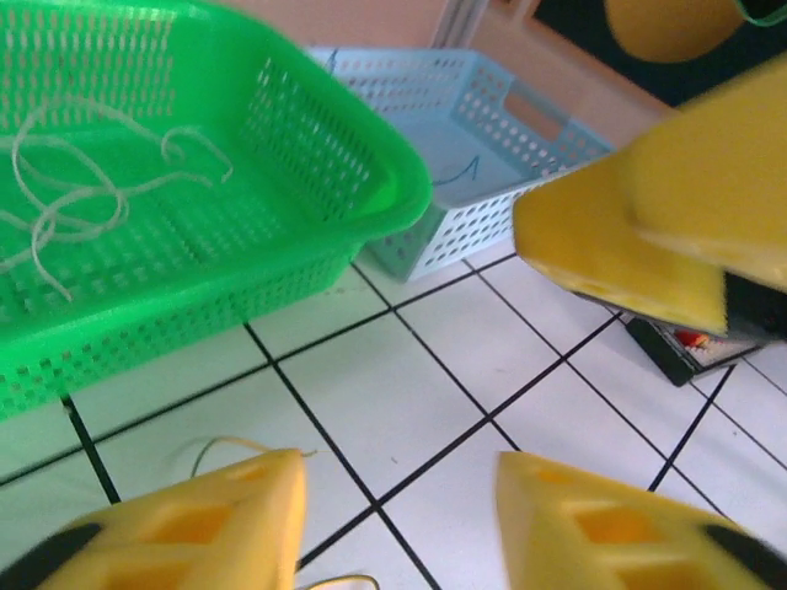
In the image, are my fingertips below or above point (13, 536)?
above

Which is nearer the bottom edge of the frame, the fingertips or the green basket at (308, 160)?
the fingertips

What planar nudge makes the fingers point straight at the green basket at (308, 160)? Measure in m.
left 0.064 m; up 0.004 m

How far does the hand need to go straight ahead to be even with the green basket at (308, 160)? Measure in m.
approx. 0.296 m

